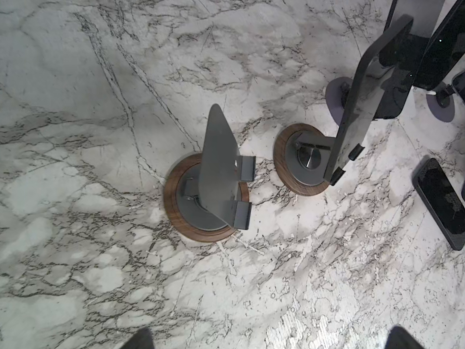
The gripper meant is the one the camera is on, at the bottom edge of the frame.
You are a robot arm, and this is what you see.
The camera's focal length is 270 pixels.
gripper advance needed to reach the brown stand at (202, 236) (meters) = 0.176
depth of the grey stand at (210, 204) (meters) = 0.183
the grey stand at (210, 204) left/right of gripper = left
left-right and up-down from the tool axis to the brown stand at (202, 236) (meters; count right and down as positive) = (-0.067, 0.083)
